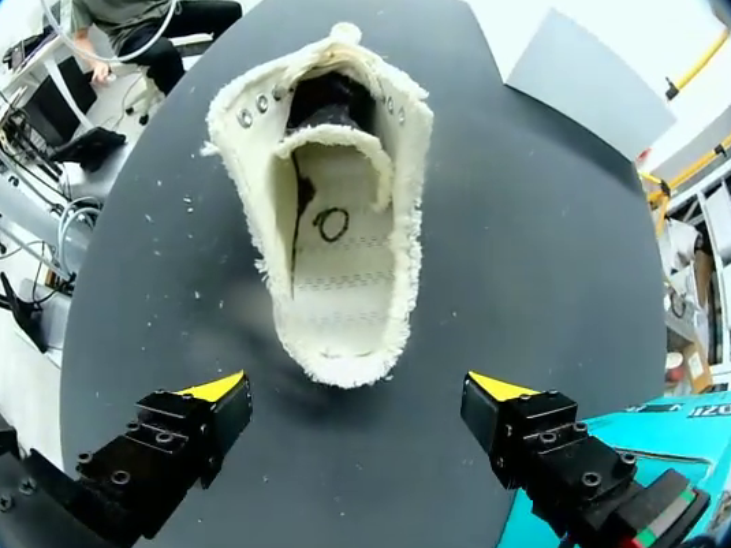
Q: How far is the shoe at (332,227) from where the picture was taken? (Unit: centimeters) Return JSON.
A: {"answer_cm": 18}
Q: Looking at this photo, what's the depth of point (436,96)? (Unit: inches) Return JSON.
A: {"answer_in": 10}
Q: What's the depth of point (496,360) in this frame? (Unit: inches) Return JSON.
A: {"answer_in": 7}
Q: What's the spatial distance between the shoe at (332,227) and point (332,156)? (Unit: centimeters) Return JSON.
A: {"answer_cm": 5}
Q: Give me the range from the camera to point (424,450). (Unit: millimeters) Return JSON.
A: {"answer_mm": 161}
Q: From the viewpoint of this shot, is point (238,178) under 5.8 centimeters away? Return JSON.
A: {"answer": false}
